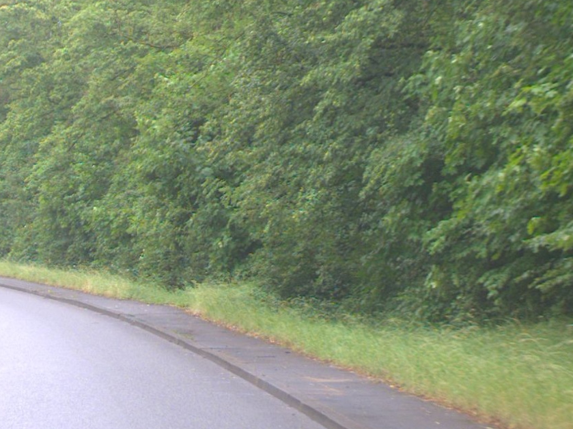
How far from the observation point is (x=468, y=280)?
35.5 m

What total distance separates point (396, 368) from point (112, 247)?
5298 centimetres

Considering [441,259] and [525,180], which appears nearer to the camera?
[525,180]

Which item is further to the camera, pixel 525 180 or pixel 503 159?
pixel 503 159

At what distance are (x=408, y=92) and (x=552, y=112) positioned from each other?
5414 mm

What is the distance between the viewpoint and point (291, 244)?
147 feet

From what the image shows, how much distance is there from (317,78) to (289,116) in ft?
4.90

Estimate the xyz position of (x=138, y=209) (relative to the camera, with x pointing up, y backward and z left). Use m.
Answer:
(0.16, -68.99, 4.36)

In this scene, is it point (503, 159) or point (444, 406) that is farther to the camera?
point (503, 159)

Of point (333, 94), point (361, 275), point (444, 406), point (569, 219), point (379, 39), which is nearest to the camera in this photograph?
point (444, 406)

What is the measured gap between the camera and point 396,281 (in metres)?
41.6

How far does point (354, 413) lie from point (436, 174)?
14.6m

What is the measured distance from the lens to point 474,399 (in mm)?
21454

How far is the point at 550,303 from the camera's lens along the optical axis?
109 ft

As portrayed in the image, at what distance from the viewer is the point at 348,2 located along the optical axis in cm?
3727

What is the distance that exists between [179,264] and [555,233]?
34577 mm

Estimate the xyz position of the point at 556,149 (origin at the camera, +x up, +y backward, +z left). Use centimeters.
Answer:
(83, -3011, -345)

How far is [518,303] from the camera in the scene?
1343 inches

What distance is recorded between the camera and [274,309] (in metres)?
40.2

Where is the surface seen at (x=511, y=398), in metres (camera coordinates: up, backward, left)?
(-1.56, -19.98, -1.92)

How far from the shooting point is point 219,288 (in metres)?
51.4

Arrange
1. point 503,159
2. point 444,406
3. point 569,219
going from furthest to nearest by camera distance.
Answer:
point 503,159, point 569,219, point 444,406

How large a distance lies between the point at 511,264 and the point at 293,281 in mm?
10090
